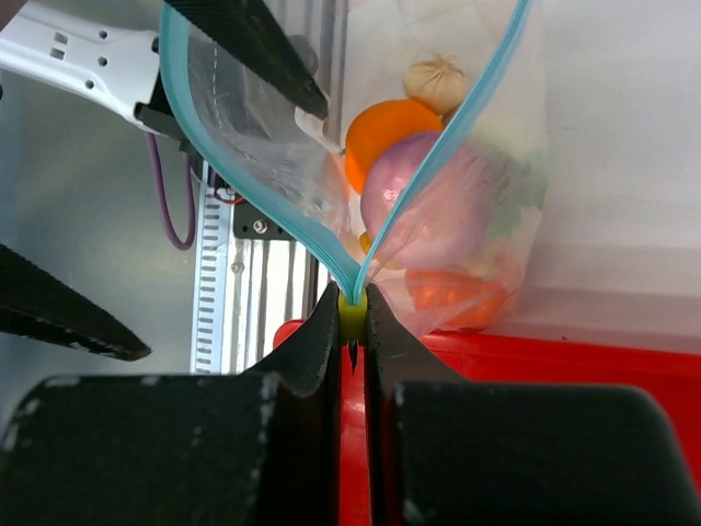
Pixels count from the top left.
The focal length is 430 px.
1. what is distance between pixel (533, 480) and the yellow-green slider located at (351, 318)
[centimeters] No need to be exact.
Roughly 10 cm
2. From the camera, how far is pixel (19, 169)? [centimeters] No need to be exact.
Roughly 55 cm
